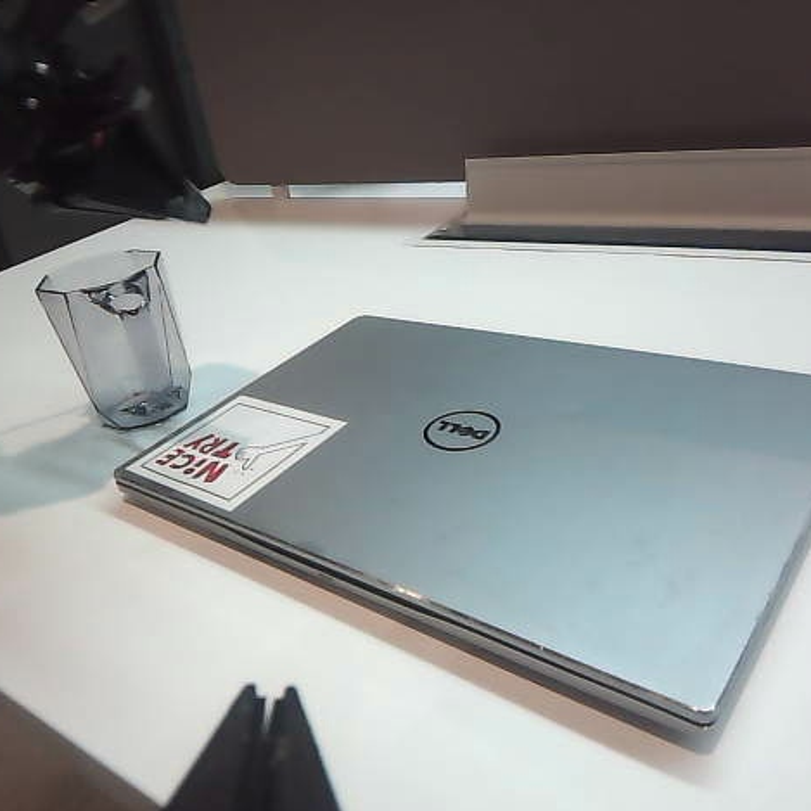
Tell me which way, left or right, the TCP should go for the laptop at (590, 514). My answer: right.
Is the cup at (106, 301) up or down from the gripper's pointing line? It's down.
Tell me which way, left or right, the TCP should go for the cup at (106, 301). My answer: left.
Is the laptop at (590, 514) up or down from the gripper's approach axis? Move the gripper down.
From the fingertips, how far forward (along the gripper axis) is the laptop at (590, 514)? About 20.1 centimeters.
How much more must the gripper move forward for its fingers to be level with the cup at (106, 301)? 37.3 centimeters forward.
